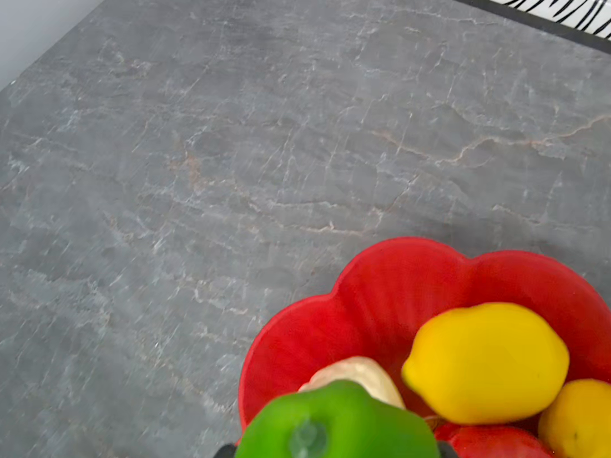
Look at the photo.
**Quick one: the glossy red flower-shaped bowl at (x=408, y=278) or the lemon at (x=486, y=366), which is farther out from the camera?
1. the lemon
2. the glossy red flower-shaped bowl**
2.

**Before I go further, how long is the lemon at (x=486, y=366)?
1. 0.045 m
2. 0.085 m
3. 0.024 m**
2.

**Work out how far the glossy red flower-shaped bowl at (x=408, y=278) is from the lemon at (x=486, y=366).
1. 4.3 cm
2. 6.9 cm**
2.

